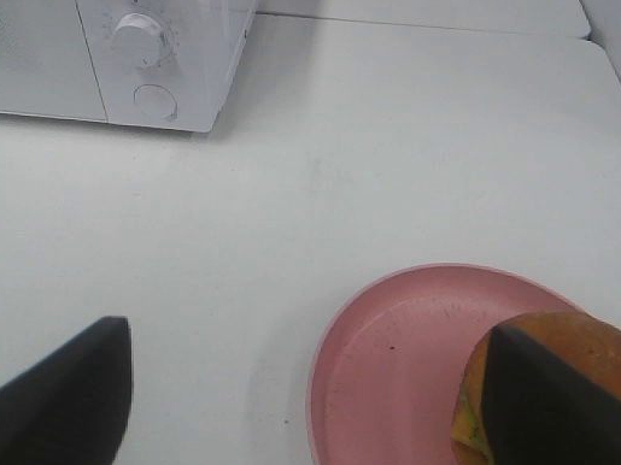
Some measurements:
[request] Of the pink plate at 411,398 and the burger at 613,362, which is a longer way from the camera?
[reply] the pink plate
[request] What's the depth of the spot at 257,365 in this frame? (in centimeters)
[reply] 39.8 cm
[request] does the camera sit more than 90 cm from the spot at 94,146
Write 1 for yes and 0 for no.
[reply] 0
